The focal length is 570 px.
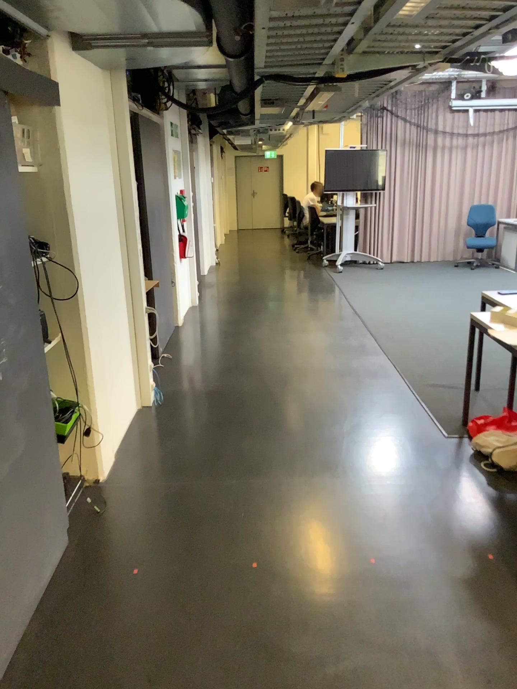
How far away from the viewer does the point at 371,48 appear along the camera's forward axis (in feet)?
8.68

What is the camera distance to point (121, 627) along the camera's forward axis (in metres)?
2.08

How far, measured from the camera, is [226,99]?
344 cm

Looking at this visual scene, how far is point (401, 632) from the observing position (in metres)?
2.04

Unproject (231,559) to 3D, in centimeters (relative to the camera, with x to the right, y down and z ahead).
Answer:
(-11, 95, 244)

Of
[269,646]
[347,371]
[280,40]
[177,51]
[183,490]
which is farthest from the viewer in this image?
[347,371]

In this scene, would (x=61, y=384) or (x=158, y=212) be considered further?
(x=158, y=212)

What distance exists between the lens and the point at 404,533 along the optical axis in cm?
258

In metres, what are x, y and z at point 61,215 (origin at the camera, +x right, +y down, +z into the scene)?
(-0.90, -0.56, 2.65)

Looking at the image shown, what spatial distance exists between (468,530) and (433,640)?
711 mm

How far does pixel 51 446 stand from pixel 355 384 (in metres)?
2.53

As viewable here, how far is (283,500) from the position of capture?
9.41 ft

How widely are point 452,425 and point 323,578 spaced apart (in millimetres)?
1748

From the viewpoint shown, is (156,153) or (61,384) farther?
(156,153)

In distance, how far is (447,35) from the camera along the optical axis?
8.43 feet

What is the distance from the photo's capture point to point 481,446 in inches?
114

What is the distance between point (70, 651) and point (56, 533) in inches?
21.9

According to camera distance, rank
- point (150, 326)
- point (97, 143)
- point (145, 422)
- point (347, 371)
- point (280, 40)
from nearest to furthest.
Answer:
1. point (280, 40)
2. point (97, 143)
3. point (145, 422)
4. point (150, 326)
5. point (347, 371)

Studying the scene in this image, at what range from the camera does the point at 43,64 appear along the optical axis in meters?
2.45

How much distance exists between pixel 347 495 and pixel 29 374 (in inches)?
64.7

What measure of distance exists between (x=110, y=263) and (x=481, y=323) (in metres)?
2.16

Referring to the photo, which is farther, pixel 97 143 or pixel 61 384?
pixel 97 143

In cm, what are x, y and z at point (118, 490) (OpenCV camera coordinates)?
(-72, 79, 297)
